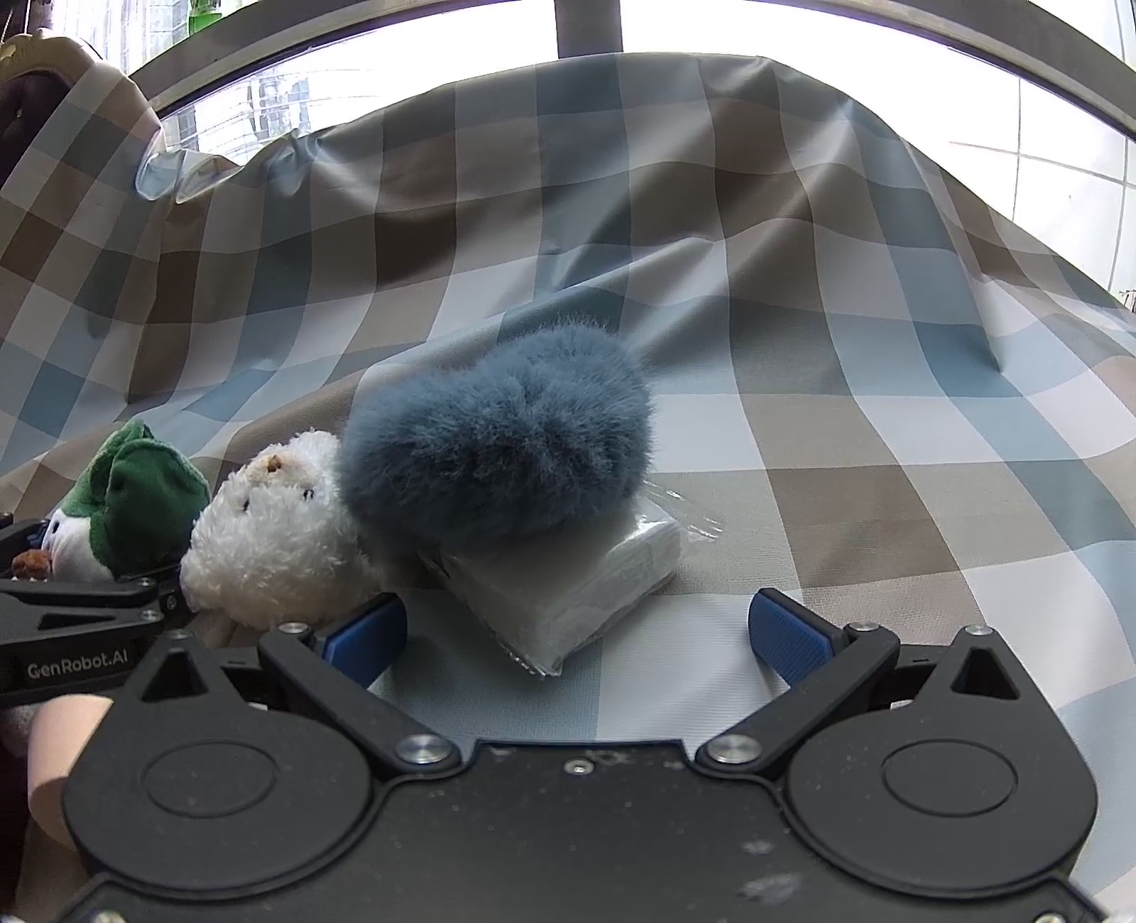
1. distance from the small fluffy white plush seen at (x=274, y=552) to the cloth seen at (x=897, y=395), in centimetres? Round it.
28
2. The blue furry ball — real length, in centimetres? Round it.
8
3. closest to cam between the cloth seen at (x=897, y=395) and the small fluffy white plush seen at (x=274, y=552)?
small fluffy white plush
4. depth from camera for the blue furry ball
Use centimetres. Round it.
12
